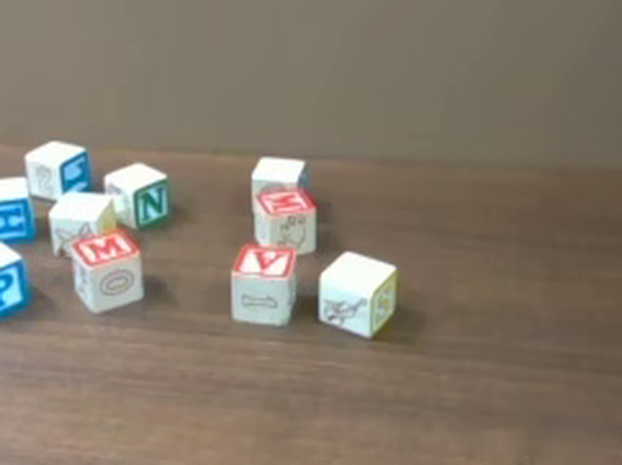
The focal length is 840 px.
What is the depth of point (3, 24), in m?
0.620
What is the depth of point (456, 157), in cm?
62.6
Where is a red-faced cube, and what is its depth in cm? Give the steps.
Location: (104, 255)
Endpoints: (103, 236), (112, 307)
Apparent size = √((112 − 103)² + (307 − 236)²) = 72 px
Real size ≈ 3.9 cm
Depth = focal length × real size / apparent size = 840 × 3.9 / 72 = 45.5 cm
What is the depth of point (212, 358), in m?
0.415
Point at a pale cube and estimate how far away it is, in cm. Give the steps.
Location: (266, 265)
Endpoints: (264, 247), (264, 322)
Apparent size = 322 − 247 = 75 px
Real size ≈ 3.9 cm
Depth = focal length × real size / apparent size = 840 × 3.9 / 75 = 43.7 cm
